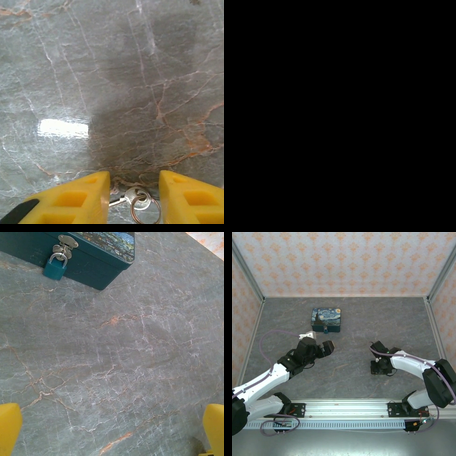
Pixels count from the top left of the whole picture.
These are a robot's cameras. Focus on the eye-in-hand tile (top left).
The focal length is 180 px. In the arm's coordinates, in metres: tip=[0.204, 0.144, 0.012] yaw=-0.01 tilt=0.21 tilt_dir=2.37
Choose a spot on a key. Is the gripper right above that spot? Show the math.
Key: at (131, 197)
Spot straight below the gripper: (135, 178)
Gap right in the picture ≈ -0.002 m
Gap up in the picture ≈ -0.012 m
Picture right, in the arm's axes = (cos(yaw), sin(yaw)) = (cos(-0.01), sin(-0.01)) = (1.000, -0.010)
Picture up, in the arm's axes = (-sin(yaw), cos(yaw)) = (0.010, 1.000)
Move = gap right × picture right + gap up × picture up = -0.002 × (1.000, -0.010) + (-0.012) × (0.010, 1.000) = (-0.002, -0.012) m
Target = tip + move = (0.204, 0.144) + (-0.002, -0.012) = (0.202, 0.132) m
Length of the move = √((-0.002)² + (-0.012)²) = 0.012 m
Lined up (within 0.02 m)? 0.012 < 0.02, so yes
